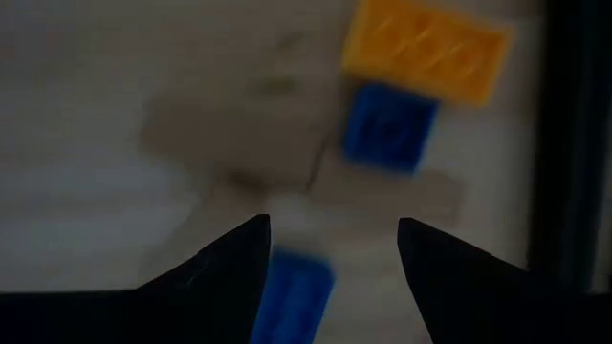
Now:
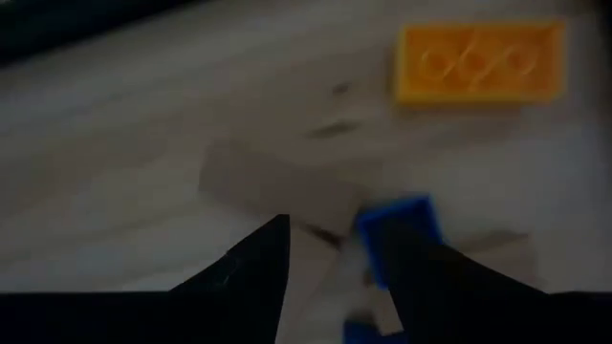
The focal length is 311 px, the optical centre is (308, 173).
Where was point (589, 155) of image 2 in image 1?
[496, 154]
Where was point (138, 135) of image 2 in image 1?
[32, 48]
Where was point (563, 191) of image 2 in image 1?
[469, 182]
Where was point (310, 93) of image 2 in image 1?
[255, 41]
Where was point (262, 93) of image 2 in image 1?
[200, 29]
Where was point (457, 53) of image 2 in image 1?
[412, 36]
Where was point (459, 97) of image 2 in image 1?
[404, 83]
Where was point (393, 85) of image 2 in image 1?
[344, 52]
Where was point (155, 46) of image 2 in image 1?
out of view
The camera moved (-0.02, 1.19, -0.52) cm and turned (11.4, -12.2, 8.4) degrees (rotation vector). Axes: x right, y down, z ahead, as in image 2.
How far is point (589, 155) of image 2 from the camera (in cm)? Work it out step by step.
Match in image 1: (496, 154)
Lens distortion: small
Without the rotation = (496, 154) rotated by (-11.4, 12.2, -8.4) degrees = (600, 181)
Disparity in y = 181 - 155 = 26 px
Pixels from centre = 181 - 173 = 8 px
Depth = (focal length * move down - pixels from centre * move ahead) / disparity = (311 * 1.19 - 8 * (-0.52)) / 26 = (370.09 - (-4.16)) / 26 = 374.25 / 26 = 14.4 cm
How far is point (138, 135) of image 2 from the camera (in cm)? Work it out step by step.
Match in image 1: (32, 48)
Lens distortion: small
Without the rotation = (32, 48) rotated by (-11.4, 12.2, -8.4) degrees = (133, 157)
Disparity in y = 157 - 135 = 22 px
Pixels from centre = 157 - 173 = -16 px
Depth = (focal length * move down - pixels from centre * move ahead) / disparity = (311 * 1.19 - (-16) * (-0.52)) / 22 = (370.09 - 8.32) / 22 = 361.77 / 22 = 16.4 cm
